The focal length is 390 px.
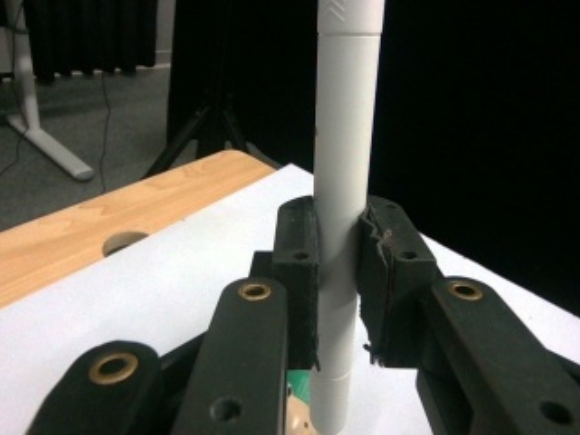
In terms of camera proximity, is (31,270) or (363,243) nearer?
(363,243)

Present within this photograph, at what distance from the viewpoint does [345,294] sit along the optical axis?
0.355 ft

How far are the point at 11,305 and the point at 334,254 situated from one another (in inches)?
10.61

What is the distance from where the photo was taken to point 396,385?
293 mm

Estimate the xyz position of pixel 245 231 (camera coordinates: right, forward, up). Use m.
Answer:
(-0.044, 0.400, -0.014)

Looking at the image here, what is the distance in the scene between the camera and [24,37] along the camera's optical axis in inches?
52.79

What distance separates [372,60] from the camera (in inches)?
3.33

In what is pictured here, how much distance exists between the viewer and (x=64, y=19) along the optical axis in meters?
1.889

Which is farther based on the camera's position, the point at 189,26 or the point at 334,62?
the point at 189,26

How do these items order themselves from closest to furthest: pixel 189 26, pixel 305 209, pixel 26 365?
pixel 305 209, pixel 26 365, pixel 189 26

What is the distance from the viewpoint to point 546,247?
68.5cm

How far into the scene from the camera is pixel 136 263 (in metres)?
0.330

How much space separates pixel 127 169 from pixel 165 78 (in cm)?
108.9

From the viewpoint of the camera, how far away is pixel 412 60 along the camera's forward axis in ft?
2.500

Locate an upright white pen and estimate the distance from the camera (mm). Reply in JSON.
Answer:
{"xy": [343, 182], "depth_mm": 94}

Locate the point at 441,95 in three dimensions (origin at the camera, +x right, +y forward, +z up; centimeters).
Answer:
(28.9, 74.1, 23.3)

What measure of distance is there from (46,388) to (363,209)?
236 millimetres

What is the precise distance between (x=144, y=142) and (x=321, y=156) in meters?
1.801
